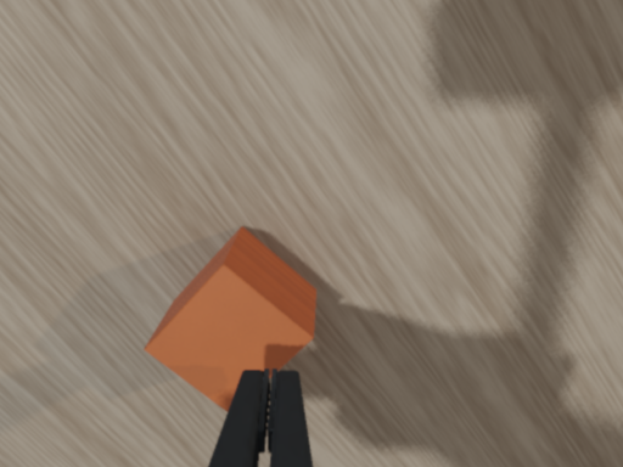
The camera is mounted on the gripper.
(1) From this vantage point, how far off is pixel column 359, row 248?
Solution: About 197mm.
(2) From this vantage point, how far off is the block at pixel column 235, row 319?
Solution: About 166mm.
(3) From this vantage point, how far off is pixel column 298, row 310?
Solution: About 175mm.
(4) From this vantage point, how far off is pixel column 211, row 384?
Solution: About 175mm.
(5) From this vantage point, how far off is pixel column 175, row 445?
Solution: About 231mm.
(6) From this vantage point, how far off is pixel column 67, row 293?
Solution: About 207mm.
